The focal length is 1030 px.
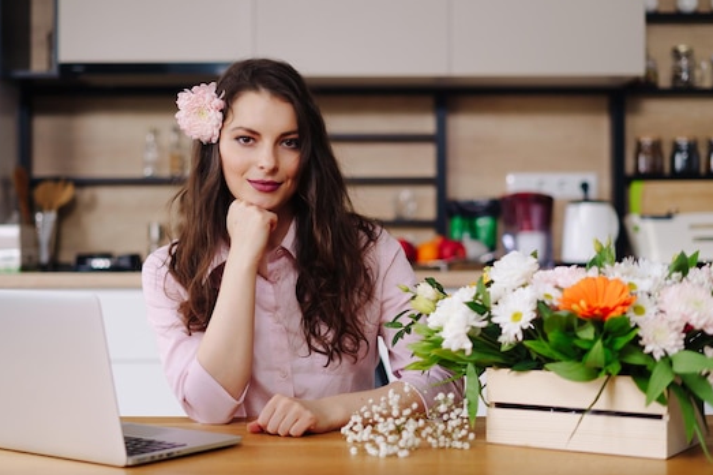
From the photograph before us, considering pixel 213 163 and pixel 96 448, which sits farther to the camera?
pixel 213 163

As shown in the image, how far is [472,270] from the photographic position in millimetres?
3249

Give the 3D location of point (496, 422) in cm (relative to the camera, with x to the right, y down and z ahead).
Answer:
(17, 23, 127)

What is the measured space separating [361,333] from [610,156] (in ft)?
7.38

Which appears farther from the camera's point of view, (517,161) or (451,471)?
(517,161)

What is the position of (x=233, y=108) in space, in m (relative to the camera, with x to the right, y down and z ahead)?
(-0.21, -0.22, 1.76)

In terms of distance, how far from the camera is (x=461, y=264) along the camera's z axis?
3452mm

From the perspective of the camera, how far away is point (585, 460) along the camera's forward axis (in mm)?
1167

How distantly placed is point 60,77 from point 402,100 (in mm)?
1227

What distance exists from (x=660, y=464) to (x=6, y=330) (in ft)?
2.45

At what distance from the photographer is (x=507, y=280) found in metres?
1.21

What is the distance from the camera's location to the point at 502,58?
3459 millimetres

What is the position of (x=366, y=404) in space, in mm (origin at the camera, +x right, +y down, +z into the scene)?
(14, 239, 1481)

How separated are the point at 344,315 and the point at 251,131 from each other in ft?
1.19

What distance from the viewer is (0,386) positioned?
1202mm

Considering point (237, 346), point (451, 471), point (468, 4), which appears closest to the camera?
point (451, 471)

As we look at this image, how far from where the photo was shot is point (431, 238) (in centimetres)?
380

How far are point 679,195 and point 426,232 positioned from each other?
919mm

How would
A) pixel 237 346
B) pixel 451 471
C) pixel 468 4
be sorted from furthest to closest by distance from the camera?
pixel 468 4, pixel 237 346, pixel 451 471

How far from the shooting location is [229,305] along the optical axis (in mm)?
1588

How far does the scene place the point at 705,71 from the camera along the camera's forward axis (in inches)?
150

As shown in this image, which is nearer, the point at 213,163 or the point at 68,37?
the point at 213,163

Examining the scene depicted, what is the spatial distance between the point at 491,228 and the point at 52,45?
5.65ft
